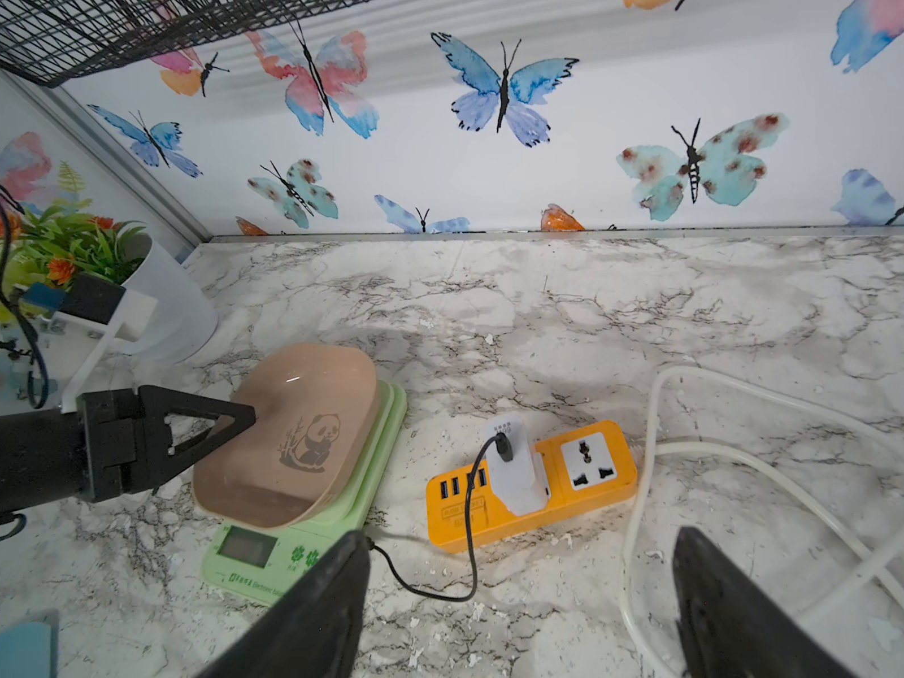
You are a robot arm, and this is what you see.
Checking alignment with the orange power strip near (556, 479): does the arm go left or right? Easy: right.
How far forward until the jaws are level with the white charger near (516, 464)? Measure in inches. Roughly is fine. About 5 inches, forward only.
What's the depth of the orange power strip near (556, 479) in this frame? Measure in inches. Roughly is fine. It's about 11 inches away.
how far in front of the tool tip is the electronic scale near (293, 551), along the approach
Measure in inches. Roughly is fine. Around 6 inches to go.
